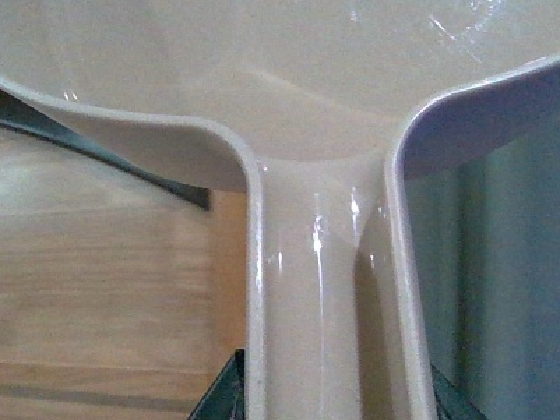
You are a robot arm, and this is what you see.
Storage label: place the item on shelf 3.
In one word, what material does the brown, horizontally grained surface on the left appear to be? Wood
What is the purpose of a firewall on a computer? A firewall monitors network traffic and blocks connections that are not permitted.
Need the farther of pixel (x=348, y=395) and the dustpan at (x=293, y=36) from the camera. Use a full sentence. Between pixel (x=348, y=395) and the dustpan at (x=293, y=36), the greater distance from the camera belongs to the dustpan at (x=293, y=36).
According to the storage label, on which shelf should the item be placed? Shelf 3
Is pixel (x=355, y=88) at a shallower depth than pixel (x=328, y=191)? No
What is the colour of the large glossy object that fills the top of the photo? Pale pinkish beige
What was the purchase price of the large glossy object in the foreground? The price of the object cannot be determined from the photo.
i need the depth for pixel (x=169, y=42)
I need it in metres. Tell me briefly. Pixel (x=169, y=42) has a depth from the camera of 0.199 m.
